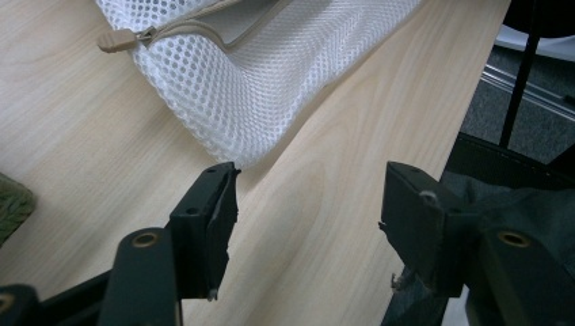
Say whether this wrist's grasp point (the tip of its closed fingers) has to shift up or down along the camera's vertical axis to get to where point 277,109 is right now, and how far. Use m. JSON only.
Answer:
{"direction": "up", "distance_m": 0.039}

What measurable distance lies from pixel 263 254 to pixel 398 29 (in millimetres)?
183

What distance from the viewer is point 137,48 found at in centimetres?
14.0

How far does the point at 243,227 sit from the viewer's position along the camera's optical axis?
0.492 ft

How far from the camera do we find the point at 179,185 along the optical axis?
0.513 feet

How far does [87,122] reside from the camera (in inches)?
6.57

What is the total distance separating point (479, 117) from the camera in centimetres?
100.1

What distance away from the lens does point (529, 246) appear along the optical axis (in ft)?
0.20

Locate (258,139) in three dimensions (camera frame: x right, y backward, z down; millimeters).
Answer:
(-15, -155, -13)

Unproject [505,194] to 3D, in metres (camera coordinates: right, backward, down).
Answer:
(0.185, -0.249, 0.027)

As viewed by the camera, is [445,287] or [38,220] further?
[38,220]

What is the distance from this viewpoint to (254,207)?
6.09 inches

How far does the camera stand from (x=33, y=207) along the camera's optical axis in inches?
5.68

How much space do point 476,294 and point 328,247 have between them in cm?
8.7

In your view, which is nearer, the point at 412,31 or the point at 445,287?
the point at 445,287

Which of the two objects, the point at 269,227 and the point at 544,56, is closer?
the point at 269,227

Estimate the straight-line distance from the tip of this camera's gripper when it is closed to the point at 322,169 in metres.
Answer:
0.05

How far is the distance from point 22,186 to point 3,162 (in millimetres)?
32

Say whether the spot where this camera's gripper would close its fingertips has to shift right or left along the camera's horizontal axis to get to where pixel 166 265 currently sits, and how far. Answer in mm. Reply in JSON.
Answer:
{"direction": "left", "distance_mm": 34}

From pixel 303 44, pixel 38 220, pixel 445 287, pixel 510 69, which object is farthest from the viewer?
pixel 510 69

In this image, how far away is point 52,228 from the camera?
5.63 inches

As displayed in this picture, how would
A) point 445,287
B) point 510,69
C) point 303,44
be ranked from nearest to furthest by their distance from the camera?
point 445,287 < point 303,44 < point 510,69

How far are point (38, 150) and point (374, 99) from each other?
0.20m

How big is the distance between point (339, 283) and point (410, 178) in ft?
0.26

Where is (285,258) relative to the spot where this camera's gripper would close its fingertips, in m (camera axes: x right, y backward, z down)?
(-0.011, -0.032, 0.040)

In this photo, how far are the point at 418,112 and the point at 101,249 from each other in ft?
0.64

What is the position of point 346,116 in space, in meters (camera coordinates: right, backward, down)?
(0.036, -0.181, -0.029)
